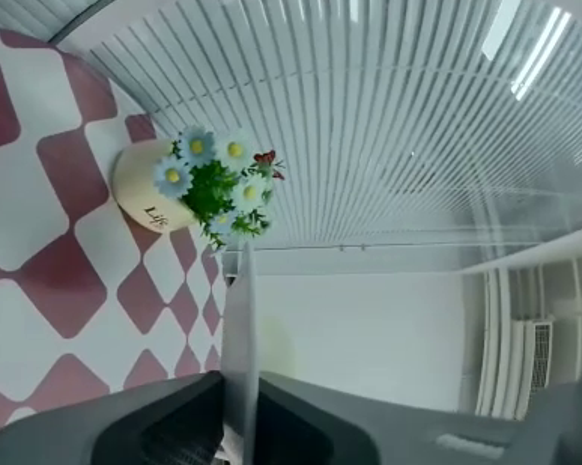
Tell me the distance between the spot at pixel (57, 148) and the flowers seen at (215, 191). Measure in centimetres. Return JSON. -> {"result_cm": 16.3}
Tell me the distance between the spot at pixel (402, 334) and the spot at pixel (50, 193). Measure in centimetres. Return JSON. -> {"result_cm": 264.9}
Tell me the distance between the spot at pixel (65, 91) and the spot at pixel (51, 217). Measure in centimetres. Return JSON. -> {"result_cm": 13.7}
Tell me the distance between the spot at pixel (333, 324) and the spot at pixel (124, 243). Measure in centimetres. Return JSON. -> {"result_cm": 228.2}
